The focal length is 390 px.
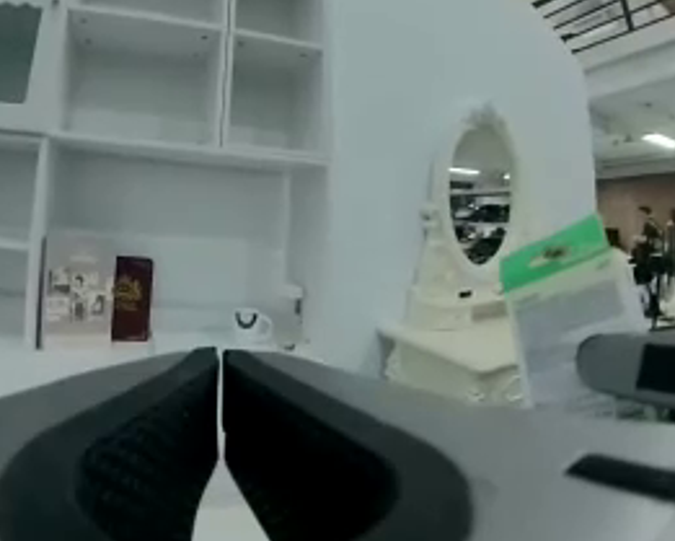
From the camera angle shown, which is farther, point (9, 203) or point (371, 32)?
point (371, 32)

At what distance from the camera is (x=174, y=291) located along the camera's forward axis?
3.592 feet

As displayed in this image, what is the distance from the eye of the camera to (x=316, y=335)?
1.089 m

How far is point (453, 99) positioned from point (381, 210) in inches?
24.29

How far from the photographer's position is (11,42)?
0.558m

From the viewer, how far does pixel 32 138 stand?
0.639 m

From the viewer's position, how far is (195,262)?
1.114 meters

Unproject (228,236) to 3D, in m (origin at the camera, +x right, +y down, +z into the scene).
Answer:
(-0.323, -0.094, 1.155)

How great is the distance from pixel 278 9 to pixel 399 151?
685 mm

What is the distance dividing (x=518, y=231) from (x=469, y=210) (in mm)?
329

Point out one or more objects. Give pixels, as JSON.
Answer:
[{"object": "box", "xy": [559, 262]}]

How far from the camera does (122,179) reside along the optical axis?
37.92 inches

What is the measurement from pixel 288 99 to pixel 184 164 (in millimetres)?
410

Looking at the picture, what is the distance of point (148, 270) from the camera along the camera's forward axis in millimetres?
975

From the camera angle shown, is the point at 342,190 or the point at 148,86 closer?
the point at 148,86

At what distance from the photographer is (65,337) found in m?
0.803

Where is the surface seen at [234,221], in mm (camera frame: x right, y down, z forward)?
(-308, -142, 1156)

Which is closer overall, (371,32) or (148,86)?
(148,86)
